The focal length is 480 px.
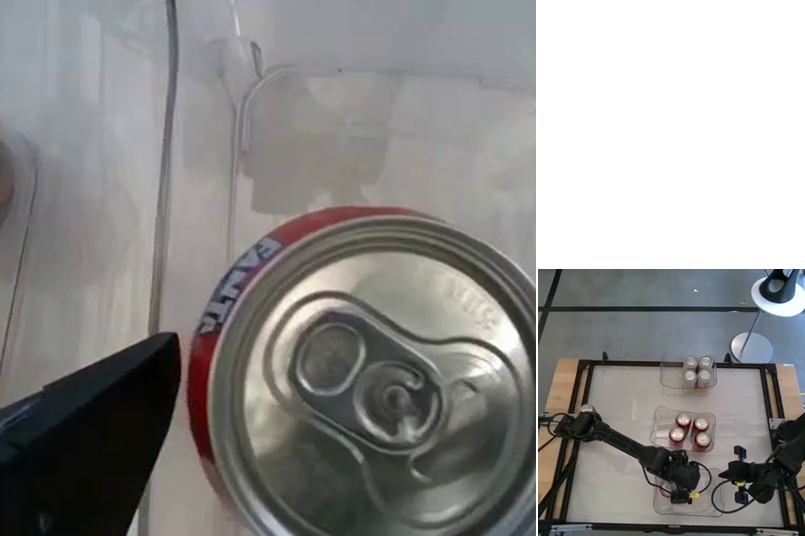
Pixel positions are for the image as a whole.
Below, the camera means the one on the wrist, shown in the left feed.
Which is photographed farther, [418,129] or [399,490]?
[418,129]

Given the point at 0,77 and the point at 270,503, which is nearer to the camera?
the point at 270,503

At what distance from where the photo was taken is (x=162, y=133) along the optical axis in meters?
0.20

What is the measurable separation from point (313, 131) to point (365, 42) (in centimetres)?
4.6

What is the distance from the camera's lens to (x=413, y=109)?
202 millimetres

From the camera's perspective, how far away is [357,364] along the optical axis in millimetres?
73

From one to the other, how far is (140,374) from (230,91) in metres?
0.15

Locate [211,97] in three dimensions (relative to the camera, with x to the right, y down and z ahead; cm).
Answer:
(-2.4, -7.2, 20.5)

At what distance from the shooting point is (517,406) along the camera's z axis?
71 mm

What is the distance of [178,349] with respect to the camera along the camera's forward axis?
10.9 centimetres

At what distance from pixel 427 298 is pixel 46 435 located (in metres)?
0.06

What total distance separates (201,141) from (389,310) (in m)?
0.15

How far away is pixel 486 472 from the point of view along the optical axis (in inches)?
2.76

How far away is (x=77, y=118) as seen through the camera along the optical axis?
20.4 centimetres

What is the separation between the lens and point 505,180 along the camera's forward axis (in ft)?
0.65

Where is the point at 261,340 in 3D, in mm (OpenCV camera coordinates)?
(-1, 11, 73)
